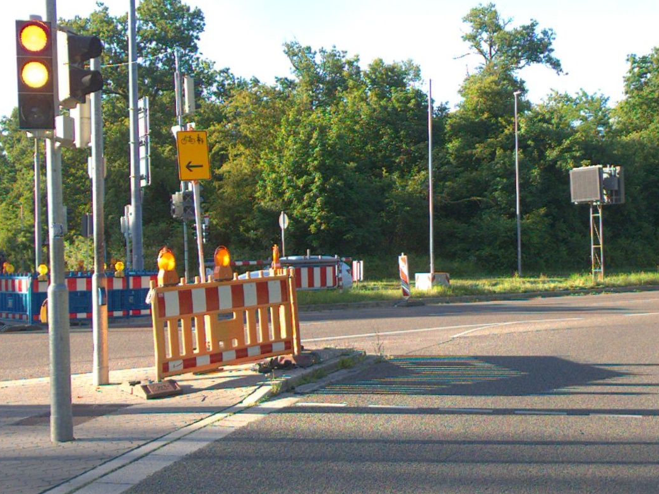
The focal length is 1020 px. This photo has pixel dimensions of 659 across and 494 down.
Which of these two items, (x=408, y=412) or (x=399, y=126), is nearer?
(x=408, y=412)

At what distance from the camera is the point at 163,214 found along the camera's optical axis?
6726cm

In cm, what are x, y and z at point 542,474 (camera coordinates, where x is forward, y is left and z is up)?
(700, -147, -150)

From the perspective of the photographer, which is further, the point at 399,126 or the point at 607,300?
the point at 399,126

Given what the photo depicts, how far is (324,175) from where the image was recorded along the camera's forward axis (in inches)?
2181

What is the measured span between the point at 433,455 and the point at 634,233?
63.2 metres

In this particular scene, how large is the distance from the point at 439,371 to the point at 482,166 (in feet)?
172

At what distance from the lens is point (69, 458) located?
296 inches

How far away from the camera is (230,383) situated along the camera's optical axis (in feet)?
36.3

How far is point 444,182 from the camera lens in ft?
207

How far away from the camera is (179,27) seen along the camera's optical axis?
257ft

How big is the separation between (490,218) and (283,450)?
5396cm

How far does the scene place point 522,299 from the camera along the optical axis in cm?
2875

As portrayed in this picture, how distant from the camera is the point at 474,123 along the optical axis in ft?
223

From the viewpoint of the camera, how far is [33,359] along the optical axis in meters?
15.2

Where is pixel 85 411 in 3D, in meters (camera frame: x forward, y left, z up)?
(9.83, 2.31, -1.49)

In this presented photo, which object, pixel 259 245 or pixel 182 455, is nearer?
pixel 182 455

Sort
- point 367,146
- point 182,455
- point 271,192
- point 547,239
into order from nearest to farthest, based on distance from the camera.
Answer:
point 182,455 → point 271,192 → point 547,239 → point 367,146

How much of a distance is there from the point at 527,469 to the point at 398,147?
64.5 metres

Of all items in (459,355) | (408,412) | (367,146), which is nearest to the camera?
(408,412)

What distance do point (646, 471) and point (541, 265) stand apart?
5496 centimetres

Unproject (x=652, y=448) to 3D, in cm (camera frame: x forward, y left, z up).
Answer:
(775, -249, -148)

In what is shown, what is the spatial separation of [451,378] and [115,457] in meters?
5.10
